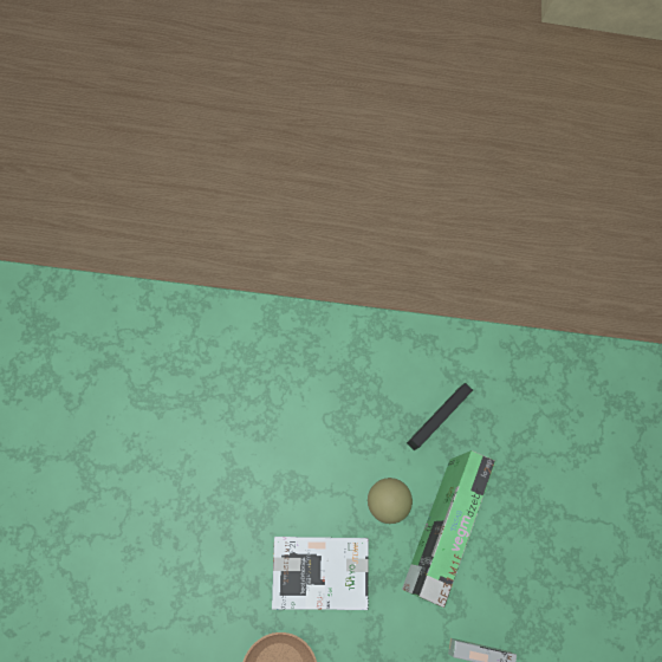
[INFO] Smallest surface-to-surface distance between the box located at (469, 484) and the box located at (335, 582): 4.9 cm
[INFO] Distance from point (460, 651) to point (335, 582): 17.4 cm
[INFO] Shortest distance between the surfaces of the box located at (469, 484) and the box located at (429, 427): 4.2 cm
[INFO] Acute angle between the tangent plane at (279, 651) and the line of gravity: 90 deg
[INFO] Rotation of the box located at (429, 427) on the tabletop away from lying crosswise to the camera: 45 deg
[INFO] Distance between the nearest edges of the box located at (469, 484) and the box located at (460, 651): 5.4 cm
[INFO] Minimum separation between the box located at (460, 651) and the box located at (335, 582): 11.5 cm
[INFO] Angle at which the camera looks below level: 73 deg
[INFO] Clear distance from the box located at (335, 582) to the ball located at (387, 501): 2.6 cm
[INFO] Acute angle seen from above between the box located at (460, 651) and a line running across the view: 12 deg
